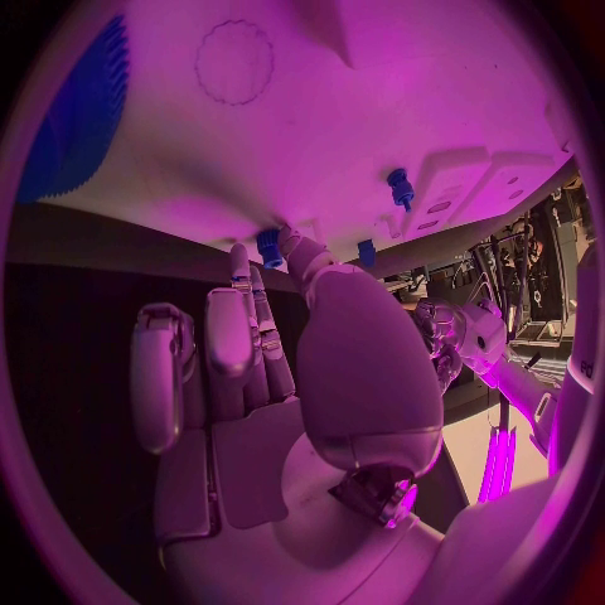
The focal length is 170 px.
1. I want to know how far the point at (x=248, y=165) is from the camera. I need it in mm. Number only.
67
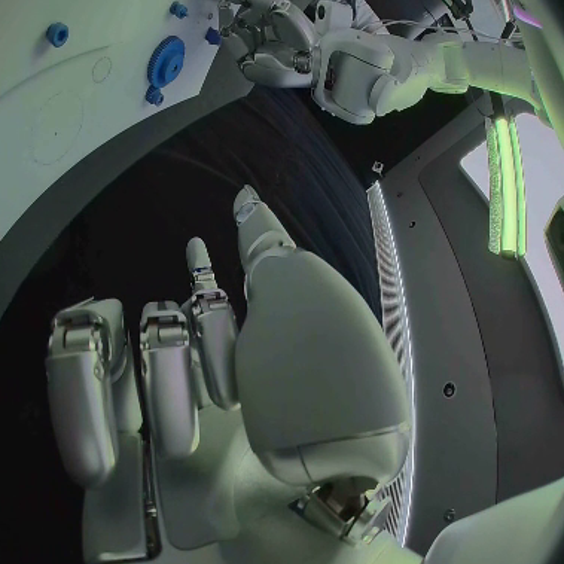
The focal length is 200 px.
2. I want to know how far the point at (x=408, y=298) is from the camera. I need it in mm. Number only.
1622
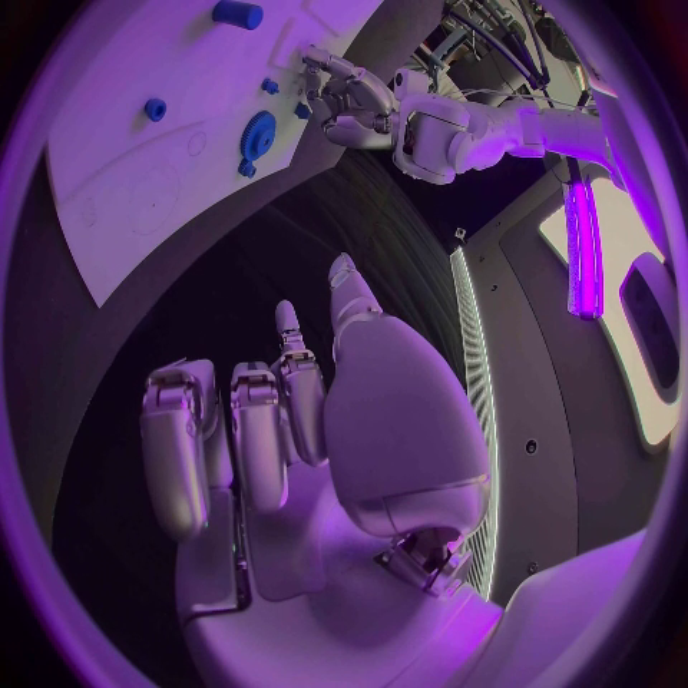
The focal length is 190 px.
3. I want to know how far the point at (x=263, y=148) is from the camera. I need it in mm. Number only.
201
